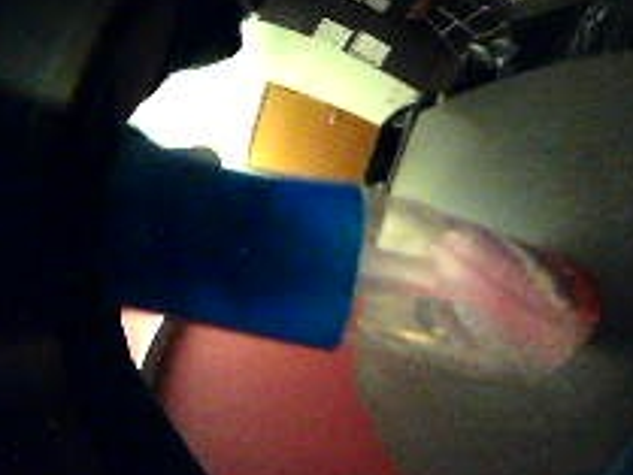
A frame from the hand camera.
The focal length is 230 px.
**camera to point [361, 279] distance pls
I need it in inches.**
2.8

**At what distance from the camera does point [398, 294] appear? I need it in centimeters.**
6.4

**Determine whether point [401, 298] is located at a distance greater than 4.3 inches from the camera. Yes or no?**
no

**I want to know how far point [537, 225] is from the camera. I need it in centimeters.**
11.7

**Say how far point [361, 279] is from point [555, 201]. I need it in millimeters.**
165

